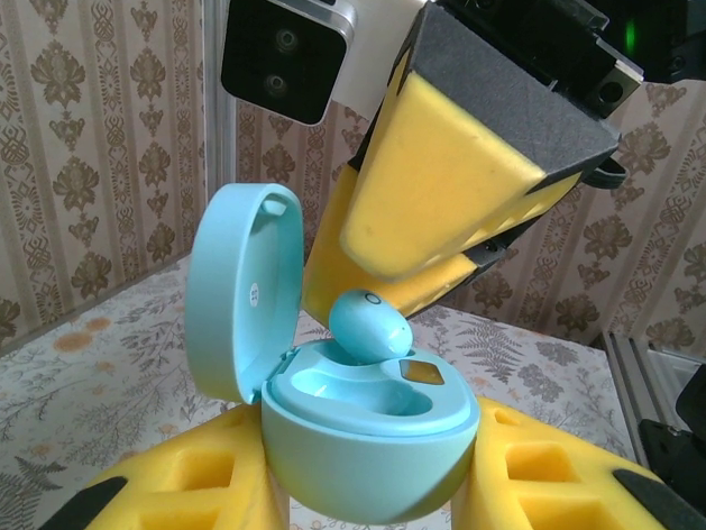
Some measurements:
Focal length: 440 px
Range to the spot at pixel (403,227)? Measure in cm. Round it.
About 9 cm from the camera.

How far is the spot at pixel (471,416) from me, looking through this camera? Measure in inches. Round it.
About 3 in.

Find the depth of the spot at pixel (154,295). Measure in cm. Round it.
65 cm from the camera.

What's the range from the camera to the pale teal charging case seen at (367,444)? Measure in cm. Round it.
The camera is 6 cm from the pale teal charging case seen at (367,444).

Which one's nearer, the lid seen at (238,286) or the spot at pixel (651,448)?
The nearer one is the lid seen at (238,286).

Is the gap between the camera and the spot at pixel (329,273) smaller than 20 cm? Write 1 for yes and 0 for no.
1

